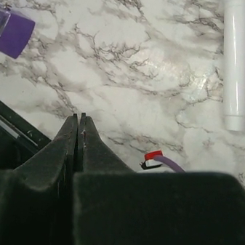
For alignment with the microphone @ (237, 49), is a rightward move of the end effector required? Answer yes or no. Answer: yes
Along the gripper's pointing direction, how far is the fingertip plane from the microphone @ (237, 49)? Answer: approx. 20.5 centimeters
